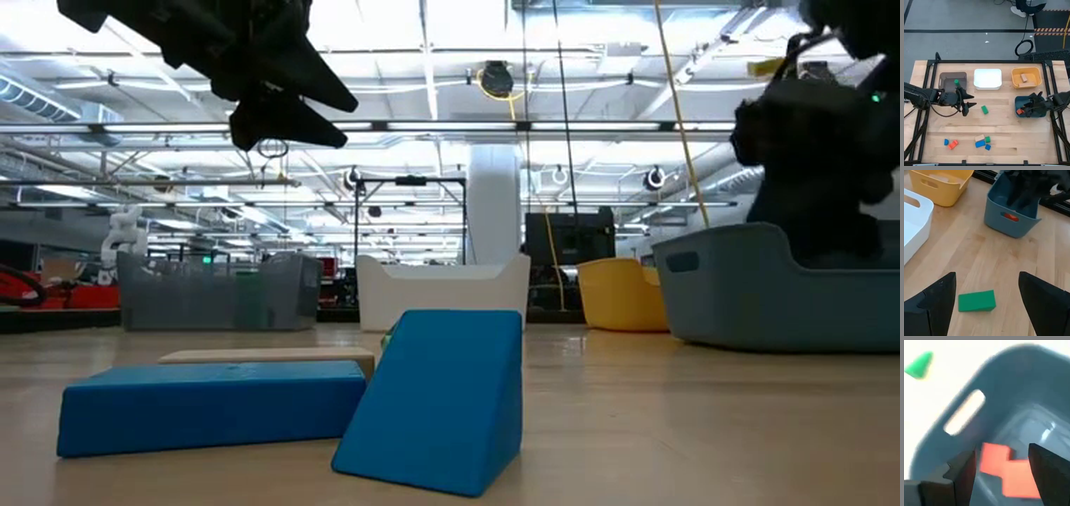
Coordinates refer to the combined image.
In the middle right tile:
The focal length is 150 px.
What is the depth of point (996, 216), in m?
0.365
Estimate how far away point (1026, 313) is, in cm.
27.9
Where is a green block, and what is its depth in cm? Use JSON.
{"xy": [977, 301], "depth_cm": 25.8}
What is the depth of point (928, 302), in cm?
6.3
